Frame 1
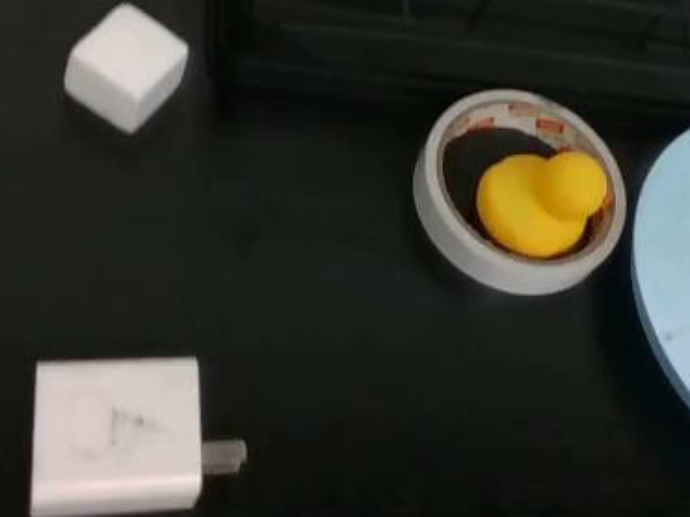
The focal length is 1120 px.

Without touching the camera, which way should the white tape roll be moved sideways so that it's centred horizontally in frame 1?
left
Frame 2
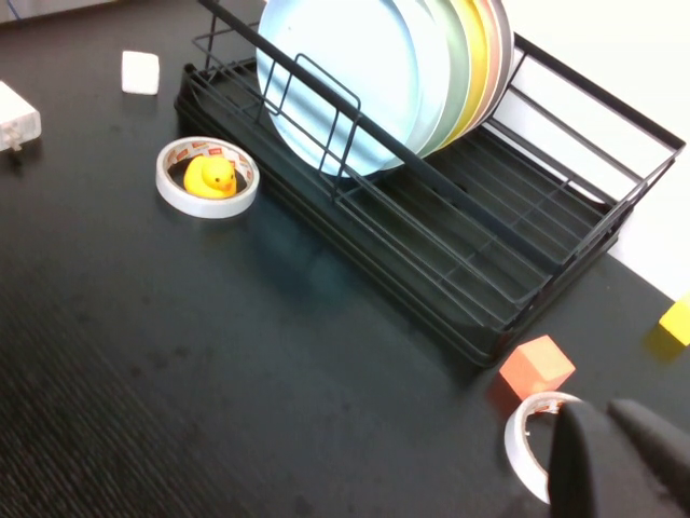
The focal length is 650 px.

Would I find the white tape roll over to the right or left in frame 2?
left
